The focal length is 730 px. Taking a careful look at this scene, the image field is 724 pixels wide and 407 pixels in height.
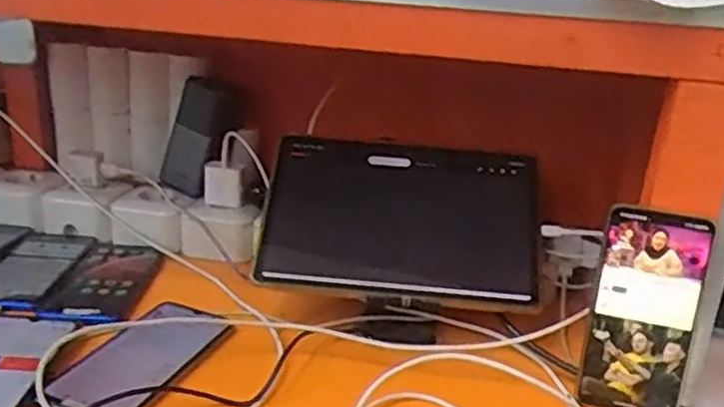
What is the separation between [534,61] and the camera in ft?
1.740

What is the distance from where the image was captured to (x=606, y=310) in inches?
21.85

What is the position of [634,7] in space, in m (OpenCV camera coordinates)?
(0.184, -0.132, 0.487)

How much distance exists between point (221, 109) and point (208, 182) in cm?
9.1

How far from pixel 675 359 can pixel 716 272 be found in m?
0.074

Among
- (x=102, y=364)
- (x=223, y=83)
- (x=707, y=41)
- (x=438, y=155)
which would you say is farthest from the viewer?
(x=223, y=83)

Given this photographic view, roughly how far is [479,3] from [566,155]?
0.518 meters

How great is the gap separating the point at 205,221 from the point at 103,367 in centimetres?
26.0

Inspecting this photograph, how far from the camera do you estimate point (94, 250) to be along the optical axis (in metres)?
0.782

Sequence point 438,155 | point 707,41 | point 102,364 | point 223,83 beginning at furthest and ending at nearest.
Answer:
1. point 223,83
2. point 438,155
3. point 102,364
4. point 707,41

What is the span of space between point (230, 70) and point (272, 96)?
5.9cm

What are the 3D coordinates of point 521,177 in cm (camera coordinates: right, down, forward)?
(15.6, -2.6, 70.7)

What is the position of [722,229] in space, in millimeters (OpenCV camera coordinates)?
(263, 19, 525)

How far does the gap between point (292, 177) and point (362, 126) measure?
19.4cm

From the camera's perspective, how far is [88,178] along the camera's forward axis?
82.8 centimetres

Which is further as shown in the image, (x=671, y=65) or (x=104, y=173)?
(x=104, y=173)

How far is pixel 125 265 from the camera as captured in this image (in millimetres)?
755

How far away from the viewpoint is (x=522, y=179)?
71.1 centimetres

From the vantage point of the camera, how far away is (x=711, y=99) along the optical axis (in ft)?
1.672

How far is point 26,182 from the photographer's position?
863mm

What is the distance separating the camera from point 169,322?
59.9cm

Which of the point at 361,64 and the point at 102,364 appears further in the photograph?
the point at 361,64
